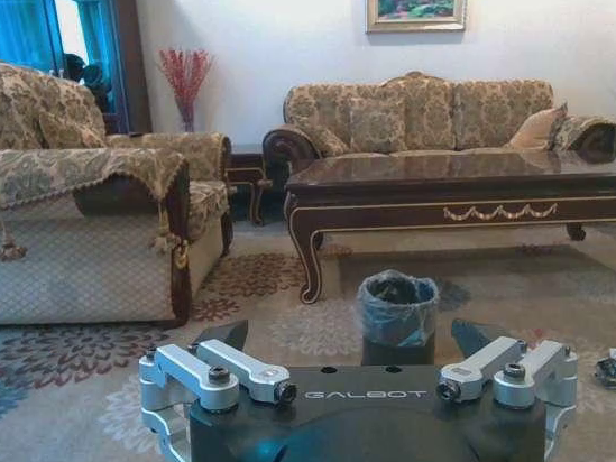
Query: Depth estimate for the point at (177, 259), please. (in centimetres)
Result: Around 165.0 cm
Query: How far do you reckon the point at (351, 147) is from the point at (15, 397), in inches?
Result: Around 100.8 in
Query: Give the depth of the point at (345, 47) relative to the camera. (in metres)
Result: Around 3.555 m
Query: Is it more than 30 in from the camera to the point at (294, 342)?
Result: Yep
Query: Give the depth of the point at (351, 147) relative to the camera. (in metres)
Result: Around 3.307 m
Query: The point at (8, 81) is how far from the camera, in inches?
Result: Around 68.1 in
